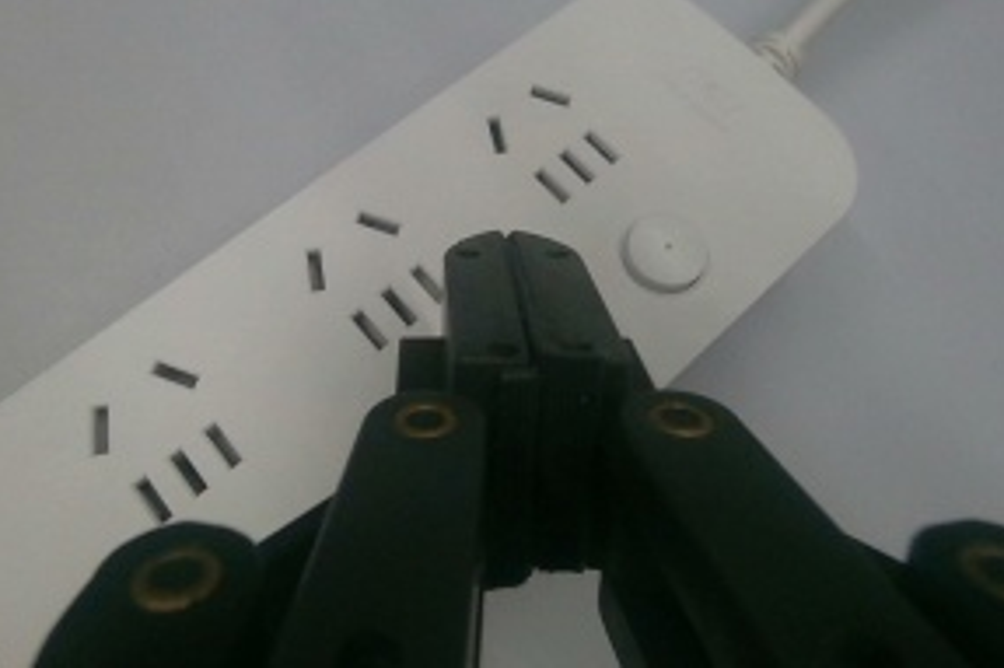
The estimated depth of the power strip from the camera is 14.1 centimetres.
The round button measures 1.4 centimetres across.
